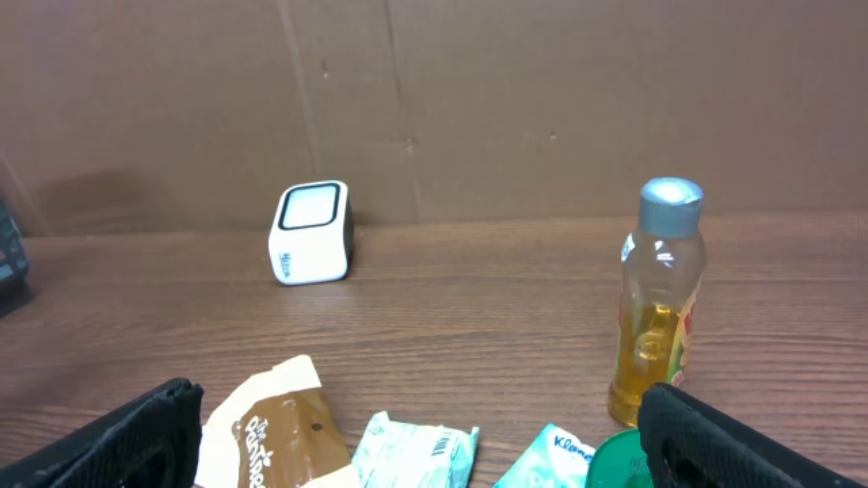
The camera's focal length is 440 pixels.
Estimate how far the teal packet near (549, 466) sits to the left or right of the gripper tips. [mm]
67 mm to the right to line up with the teal packet near (549, 466).
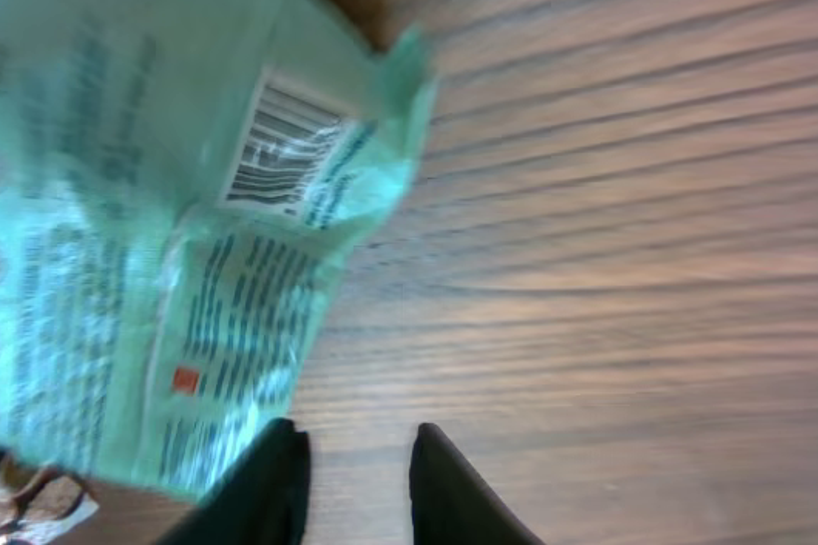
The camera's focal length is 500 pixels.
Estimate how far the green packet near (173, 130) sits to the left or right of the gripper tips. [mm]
27 mm to the left to line up with the green packet near (173, 130).
